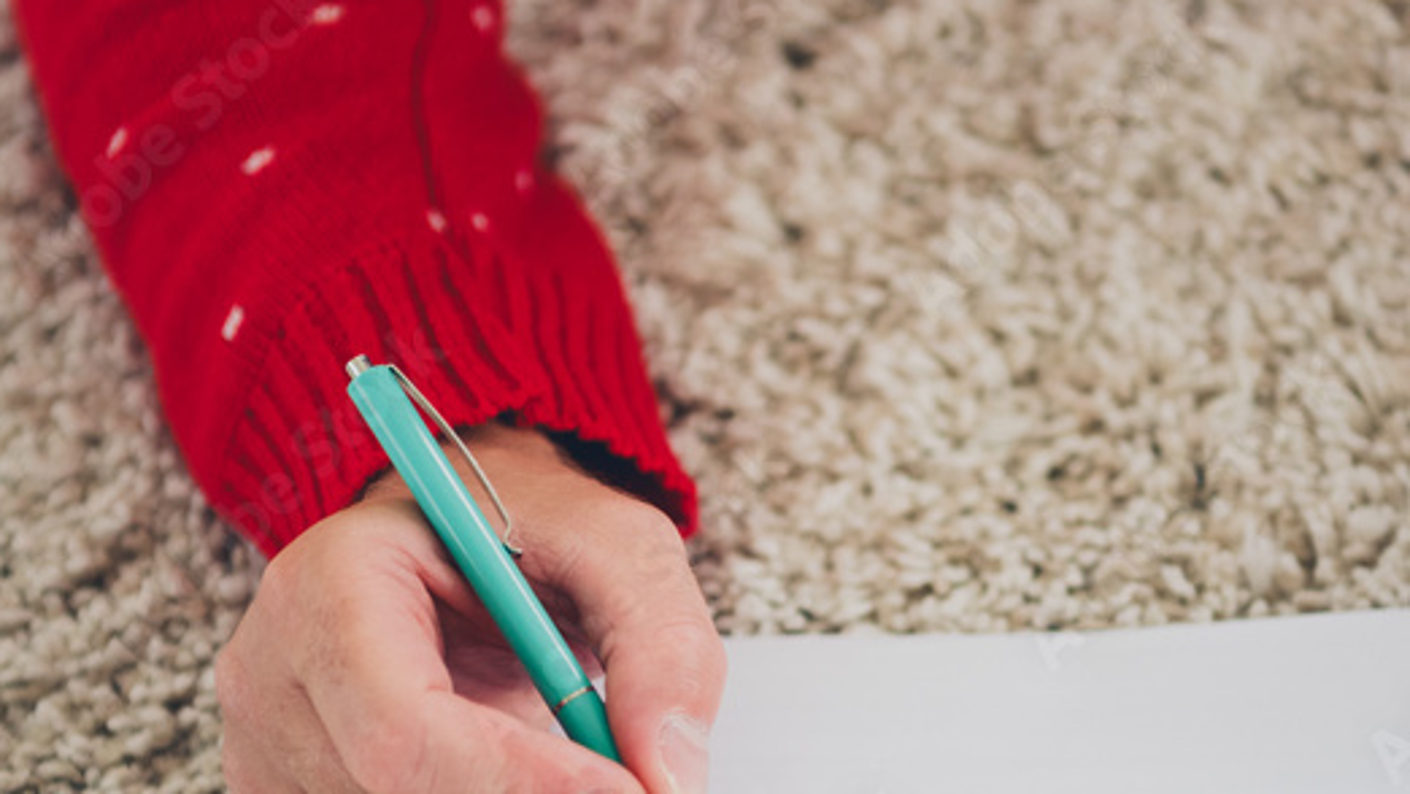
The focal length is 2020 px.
Work out how long the sweater cuff at (x=452, y=360) is.
[1] 44 millimetres [2] 205 millimetres [3] 443 millimetres [4] 95 millimetres
4

How distant is the pen clip at (x=465, y=452) from the teal pen at (x=514, y=600)?
[1] 18 millimetres [2] 33 millimetres
2

Where along the depth axis is the teal pen at (x=514, y=600), counting from the camera?
[1] 1618 millimetres [2] 771 millimetres [3] 175 millimetres [4] 367 millimetres
4

